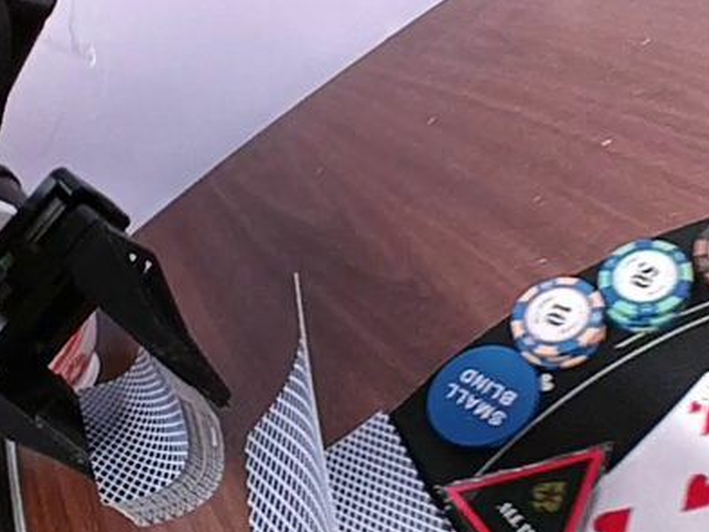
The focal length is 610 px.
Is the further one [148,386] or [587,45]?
[587,45]

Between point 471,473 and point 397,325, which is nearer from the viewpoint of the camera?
point 471,473

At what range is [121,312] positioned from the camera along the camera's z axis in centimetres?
20.4

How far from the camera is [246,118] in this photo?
1.867 feet

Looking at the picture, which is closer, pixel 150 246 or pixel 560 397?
pixel 560 397

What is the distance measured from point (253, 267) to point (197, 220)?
0.10 m

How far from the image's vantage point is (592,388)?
0.23m

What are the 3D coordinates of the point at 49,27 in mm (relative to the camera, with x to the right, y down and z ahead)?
(-256, -200, 445)

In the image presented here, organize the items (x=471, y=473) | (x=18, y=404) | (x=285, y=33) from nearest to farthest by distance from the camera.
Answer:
(x=18, y=404) → (x=471, y=473) → (x=285, y=33)

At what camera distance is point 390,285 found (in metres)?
0.32

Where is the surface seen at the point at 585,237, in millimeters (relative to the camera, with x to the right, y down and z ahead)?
(113, -14, 286)

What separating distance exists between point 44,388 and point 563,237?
0.810 feet

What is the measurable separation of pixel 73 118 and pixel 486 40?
1.174 ft

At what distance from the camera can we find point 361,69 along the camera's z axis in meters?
0.51

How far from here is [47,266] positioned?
0.646ft

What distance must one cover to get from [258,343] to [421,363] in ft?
0.34

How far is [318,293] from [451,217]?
0.283 ft

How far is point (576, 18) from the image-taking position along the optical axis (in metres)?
0.42

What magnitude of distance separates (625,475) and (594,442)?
0.062 ft

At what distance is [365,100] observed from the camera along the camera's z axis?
0.47m

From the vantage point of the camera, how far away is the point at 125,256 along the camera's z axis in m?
0.21

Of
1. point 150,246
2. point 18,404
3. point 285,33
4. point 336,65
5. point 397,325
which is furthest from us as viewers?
point 336,65

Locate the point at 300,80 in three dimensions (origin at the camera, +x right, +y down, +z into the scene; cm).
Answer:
(-5.3, -18.2, 58.0)
